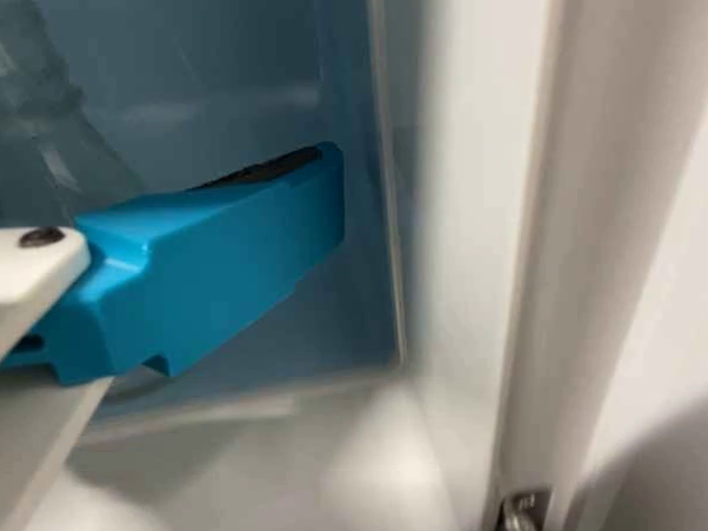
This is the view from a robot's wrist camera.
- For this image, determine the depth of pixel [442, 523].
- Around 153 millimetres
- State how much farther from the camera pixel [383, 344] is than pixel [515, 319].
- Around 122 millimetres
- If I drew a straight line from pixel [554, 270] to pixel [668, 329], how long would it be?
- Around 15 millimetres
- Pixel [413, 194] and pixel [554, 270]: which of them is farther from the lens?
- Pixel [413, 194]
- the depth at pixel [675, 499]?
- Around 78 millimetres
- Would you say pixel [668, 329] lies more than 90 millimetres from where the camera is? Reply YES or NO.
- NO
